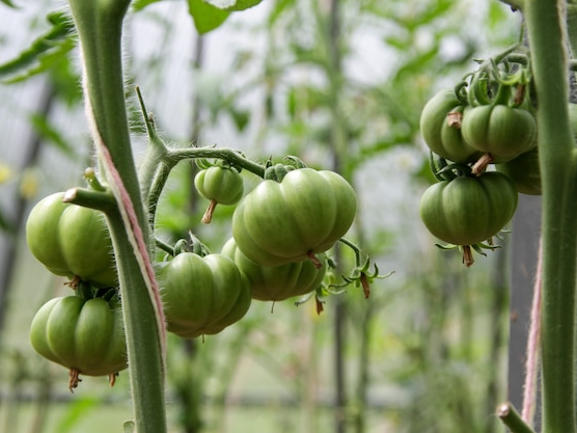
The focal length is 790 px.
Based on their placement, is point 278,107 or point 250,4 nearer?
point 250,4

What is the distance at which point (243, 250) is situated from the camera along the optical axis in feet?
1.31

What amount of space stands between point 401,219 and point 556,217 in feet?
5.74

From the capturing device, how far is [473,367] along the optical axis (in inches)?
62.7

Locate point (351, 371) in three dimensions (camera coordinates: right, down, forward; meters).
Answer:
(0.28, 0.69, 3.49)

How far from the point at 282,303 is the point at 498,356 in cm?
62

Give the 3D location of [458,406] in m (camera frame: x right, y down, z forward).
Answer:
(0.35, 0.39, 1.60)

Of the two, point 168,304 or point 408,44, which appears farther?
point 408,44

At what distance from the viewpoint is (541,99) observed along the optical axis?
0.33 m

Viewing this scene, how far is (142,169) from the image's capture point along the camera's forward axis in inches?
14.9

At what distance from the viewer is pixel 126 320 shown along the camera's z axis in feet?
1.13

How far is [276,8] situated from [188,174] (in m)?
0.32

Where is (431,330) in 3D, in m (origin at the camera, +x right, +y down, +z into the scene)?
(0.31, 0.25, 1.70)

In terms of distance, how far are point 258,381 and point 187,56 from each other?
1372 millimetres

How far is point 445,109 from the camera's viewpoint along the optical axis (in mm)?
392

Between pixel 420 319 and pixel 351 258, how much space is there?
0.33 m

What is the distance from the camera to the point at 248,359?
3270 millimetres

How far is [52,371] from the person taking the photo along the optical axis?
170cm

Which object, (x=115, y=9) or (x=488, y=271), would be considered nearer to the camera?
(x=115, y=9)

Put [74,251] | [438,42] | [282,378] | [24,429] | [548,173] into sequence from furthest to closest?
[24,429], [282,378], [438,42], [74,251], [548,173]

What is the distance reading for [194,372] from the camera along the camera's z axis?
1427 millimetres

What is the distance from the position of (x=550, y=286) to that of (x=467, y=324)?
143 centimetres

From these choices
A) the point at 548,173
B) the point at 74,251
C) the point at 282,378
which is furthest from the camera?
the point at 282,378
